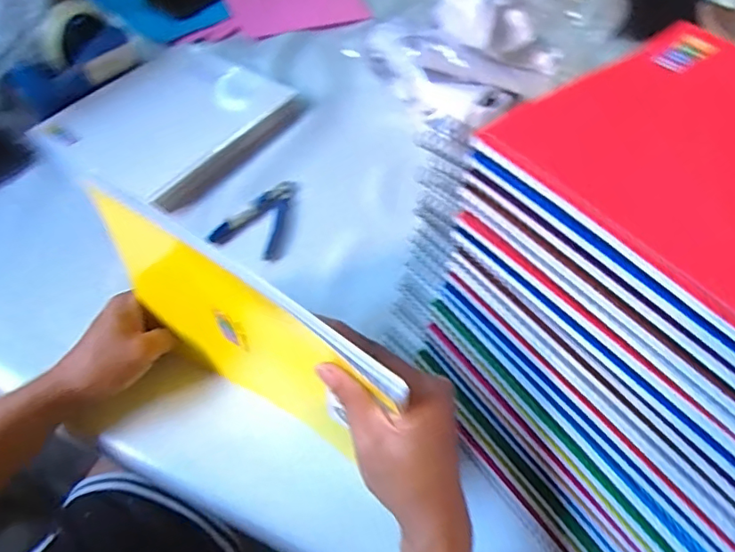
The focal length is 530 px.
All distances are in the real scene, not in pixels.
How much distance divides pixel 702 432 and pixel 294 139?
55.7 centimetres

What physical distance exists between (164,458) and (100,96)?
46.5cm

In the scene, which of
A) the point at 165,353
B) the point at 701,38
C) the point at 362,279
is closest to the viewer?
the point at 701,38

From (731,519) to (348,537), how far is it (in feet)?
0.825

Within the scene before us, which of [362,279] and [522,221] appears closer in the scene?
[522,221]

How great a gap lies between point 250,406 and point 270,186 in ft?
0.891

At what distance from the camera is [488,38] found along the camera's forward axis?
2.162ft

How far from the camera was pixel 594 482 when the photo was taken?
34.4cm

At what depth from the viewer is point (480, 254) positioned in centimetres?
34.0

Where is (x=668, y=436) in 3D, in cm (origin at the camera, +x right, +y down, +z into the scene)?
(15.9, 8.5, 28.1)

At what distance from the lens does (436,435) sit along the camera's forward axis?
11.57 inches

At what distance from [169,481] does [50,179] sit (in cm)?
37.5

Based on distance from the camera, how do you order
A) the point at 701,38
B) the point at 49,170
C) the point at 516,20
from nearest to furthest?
the point at 701,38
the point at 49,170
the point at 516,20

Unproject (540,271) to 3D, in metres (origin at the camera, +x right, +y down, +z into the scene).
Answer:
(0.098, -0.003, 0.302)

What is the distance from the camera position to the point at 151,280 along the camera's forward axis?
44.9cm

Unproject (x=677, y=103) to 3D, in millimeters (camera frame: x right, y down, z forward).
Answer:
(192, -107, 329)

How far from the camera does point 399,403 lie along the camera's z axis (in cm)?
28.5

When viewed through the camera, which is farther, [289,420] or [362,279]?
[362,279]

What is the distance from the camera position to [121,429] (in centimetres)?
44.5

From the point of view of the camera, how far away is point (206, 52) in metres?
0.771

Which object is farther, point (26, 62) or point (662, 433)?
point (26, 62)

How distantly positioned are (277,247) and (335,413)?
253mm

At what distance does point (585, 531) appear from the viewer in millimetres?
359
